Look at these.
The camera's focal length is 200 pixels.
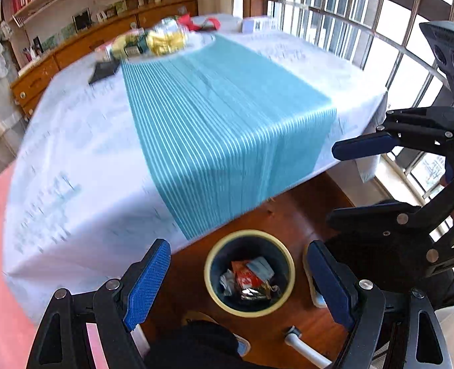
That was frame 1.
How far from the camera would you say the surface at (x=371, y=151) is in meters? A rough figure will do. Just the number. 0.14
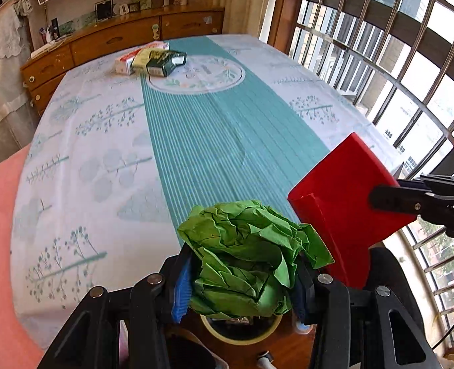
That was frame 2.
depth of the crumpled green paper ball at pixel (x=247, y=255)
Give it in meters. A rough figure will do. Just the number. 0.09
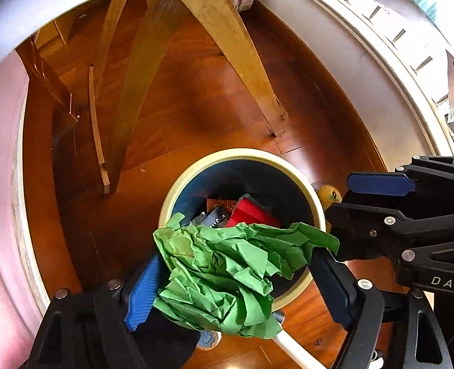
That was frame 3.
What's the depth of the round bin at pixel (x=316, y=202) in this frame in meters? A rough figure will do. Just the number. 0.28
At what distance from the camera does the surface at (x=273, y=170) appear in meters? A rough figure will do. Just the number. 0.33
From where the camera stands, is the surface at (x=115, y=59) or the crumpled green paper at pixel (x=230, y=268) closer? crumpled green paper at pixel (x=230, y=268)
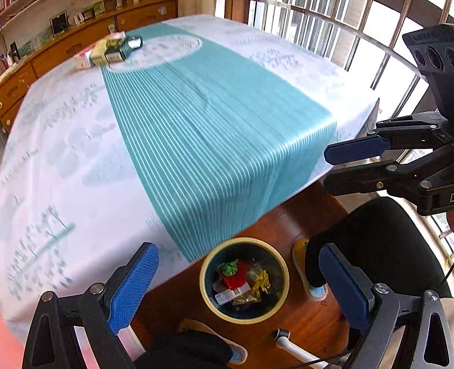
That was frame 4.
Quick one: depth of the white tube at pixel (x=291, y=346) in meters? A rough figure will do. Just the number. 0.51
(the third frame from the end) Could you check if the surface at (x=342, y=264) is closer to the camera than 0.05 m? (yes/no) no
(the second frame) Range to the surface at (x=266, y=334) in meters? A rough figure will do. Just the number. 0.45
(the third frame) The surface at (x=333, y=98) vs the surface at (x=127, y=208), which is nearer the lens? surface at (x=127, y=208)
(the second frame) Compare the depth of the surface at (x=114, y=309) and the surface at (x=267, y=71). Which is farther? surface at (x=267, y=71)
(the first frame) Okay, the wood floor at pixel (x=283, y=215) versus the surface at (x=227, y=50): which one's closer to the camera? surface at (x=227, y=50)
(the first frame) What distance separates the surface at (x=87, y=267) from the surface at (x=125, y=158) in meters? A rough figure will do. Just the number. 0.13
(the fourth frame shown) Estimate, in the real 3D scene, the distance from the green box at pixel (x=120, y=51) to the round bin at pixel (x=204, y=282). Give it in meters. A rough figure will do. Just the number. 0.58
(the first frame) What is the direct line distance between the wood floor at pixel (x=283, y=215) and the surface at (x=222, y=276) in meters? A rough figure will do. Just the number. 0.37
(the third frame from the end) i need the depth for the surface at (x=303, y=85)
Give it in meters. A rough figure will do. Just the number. 0.41
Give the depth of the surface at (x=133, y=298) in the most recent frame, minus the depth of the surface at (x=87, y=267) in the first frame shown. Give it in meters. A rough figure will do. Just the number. -0.10
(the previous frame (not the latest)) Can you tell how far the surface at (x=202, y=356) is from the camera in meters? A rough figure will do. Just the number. 0.41
